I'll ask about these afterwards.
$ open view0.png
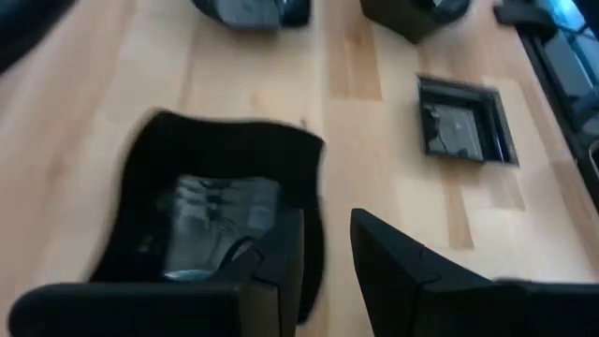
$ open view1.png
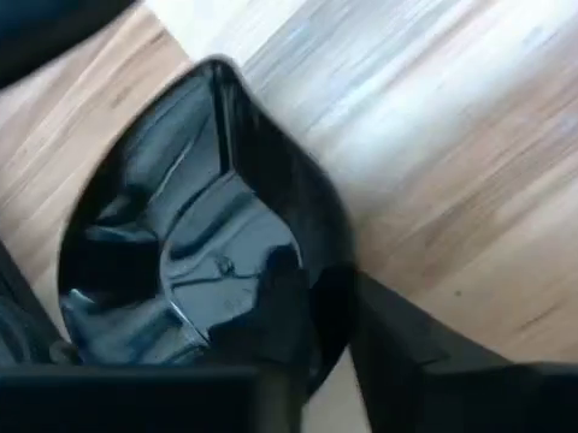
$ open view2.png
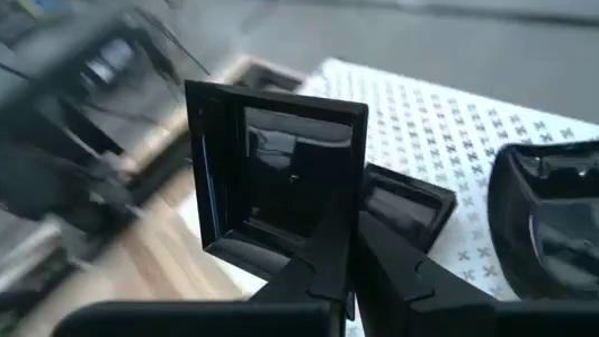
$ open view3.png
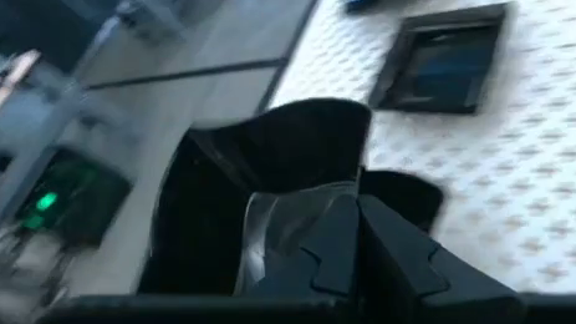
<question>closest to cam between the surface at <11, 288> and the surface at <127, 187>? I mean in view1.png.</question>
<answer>The surface at <127, 187></answer>
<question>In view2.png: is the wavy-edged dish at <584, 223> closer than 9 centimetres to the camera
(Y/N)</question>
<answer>N</answer>
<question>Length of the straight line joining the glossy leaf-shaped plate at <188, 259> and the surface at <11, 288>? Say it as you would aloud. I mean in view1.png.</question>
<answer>Eight centimetres</answer>
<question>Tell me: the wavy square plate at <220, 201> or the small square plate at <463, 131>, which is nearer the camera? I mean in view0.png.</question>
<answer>The wavy square plate</answer>
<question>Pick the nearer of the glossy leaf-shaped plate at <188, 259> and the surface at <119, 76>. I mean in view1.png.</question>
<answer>The glossy leaf-shaped plate at <188, 259></answer>
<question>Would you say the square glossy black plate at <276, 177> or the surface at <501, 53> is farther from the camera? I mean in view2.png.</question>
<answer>The surface at <501, 53></answer>
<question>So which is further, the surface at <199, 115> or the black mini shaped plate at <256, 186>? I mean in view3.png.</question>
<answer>The surface at <199, 115></answer>
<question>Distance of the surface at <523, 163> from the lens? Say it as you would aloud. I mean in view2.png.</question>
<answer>Nineteen centimetres</answer>
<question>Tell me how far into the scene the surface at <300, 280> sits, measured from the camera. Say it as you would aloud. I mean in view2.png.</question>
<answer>Seven centimetres</answer>
